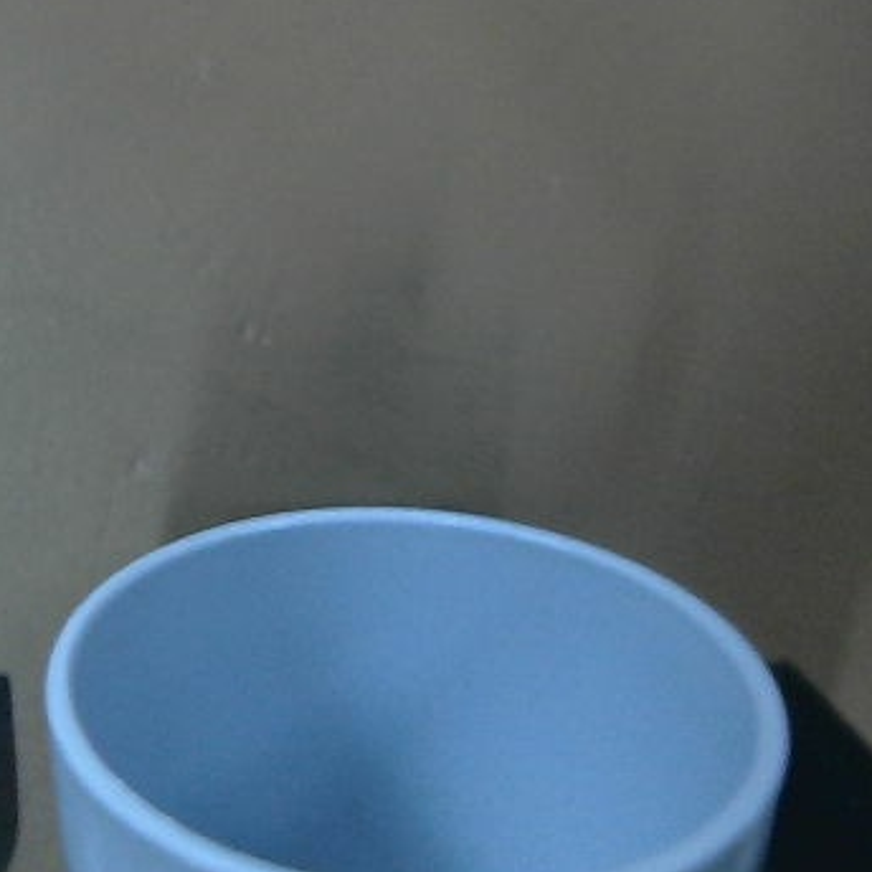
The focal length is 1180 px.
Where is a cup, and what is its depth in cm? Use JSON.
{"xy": [335, 693], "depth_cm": 16.5}
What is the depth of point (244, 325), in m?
0.170
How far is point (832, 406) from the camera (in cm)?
17.4
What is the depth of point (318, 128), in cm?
16.7
